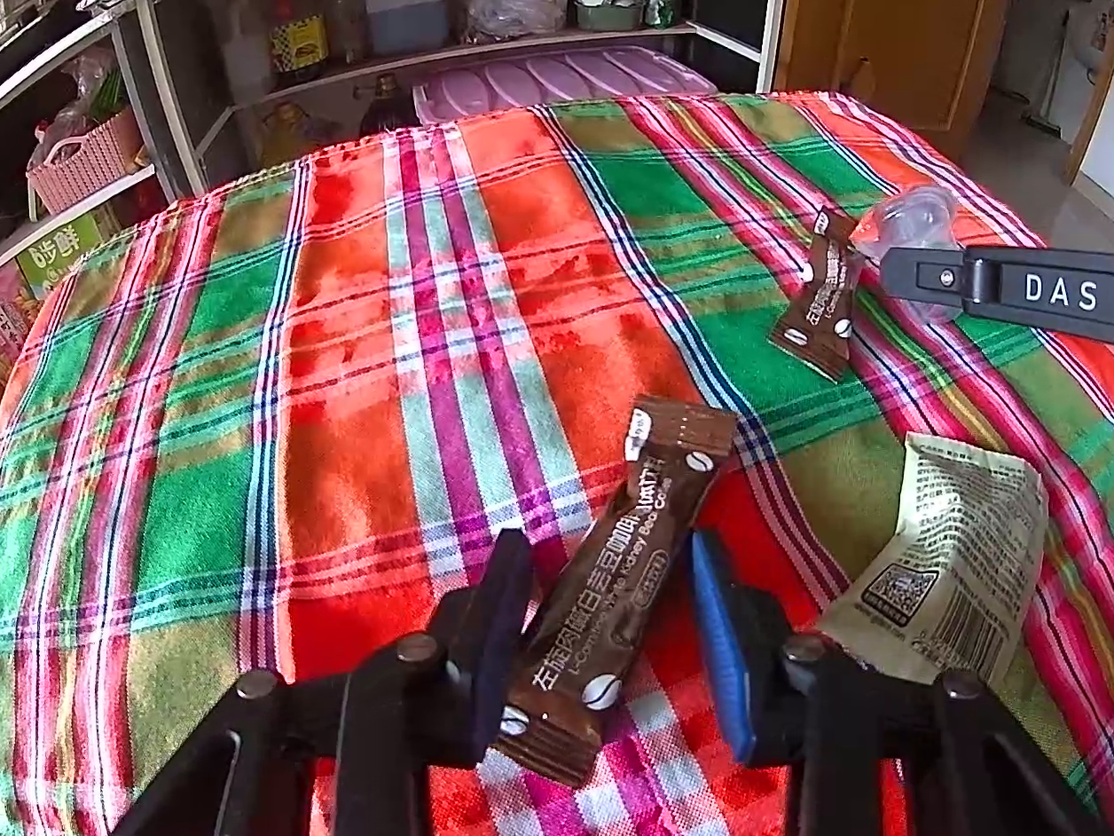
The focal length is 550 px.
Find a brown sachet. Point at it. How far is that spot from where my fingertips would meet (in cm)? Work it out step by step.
Where the fingertips would meet: pixel (605, 545), depth ≈ 13.1 cm
Brown sachet: pixel (582, 639), depth ≈ 10.1 cm
Forward = object depth - fingertip depth = 10.1 - 13.1 = -3.0 cm
Right of the fingertips ≈ -0.5 cm
Down from the fingertips ≈ 1.2 cm
Straight-line distance = √(forward² + right² + down²) = √((-3.0)² + (-0.5)² + 1.2²) = 3.3 cm
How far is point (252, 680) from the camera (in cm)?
6.4
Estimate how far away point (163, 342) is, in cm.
17.0
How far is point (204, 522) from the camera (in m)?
0.122
